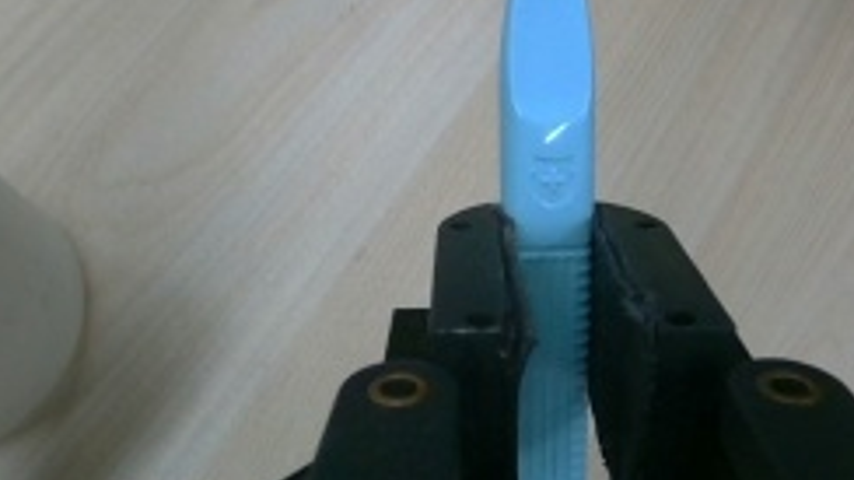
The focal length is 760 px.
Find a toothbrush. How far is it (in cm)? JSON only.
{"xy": [544, 36], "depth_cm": 9.3}
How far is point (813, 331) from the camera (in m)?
0.221
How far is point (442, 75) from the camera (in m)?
0.233
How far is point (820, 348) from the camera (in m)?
0.220
